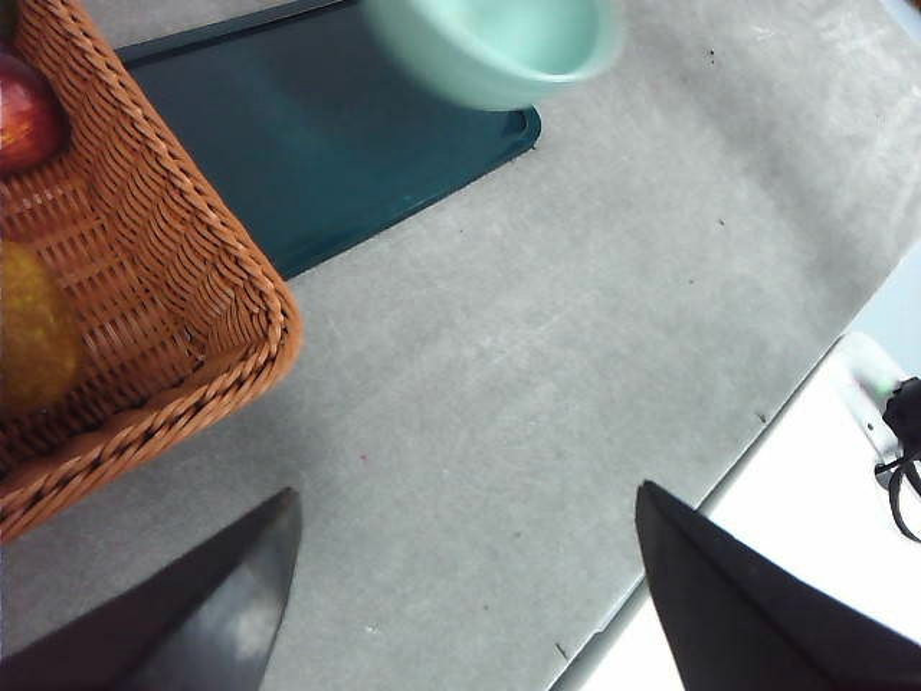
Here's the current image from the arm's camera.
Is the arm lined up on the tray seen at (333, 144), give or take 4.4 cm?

no

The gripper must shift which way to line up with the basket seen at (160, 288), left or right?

left

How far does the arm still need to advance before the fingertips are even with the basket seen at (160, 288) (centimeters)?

around 20 cm

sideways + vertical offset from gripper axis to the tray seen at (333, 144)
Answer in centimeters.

left by 9 cm, up by 5 cm

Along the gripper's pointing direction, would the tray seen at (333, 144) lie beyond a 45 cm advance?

no

